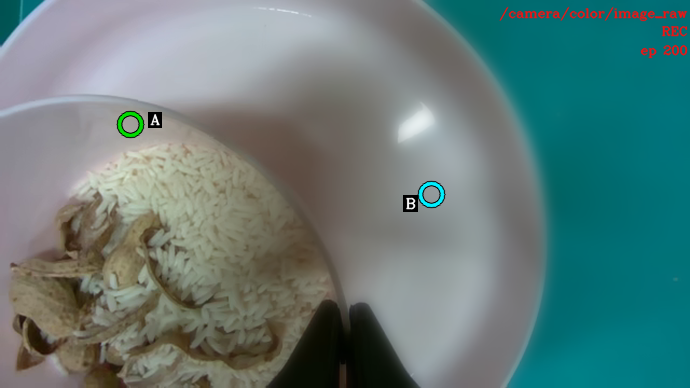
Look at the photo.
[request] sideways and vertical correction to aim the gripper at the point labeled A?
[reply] 6.6 centimetres left, then 4.4 centimetres up.
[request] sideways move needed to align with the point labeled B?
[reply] 3.1 centimetres right.
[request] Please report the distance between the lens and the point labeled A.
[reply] 10.8 centimetres.
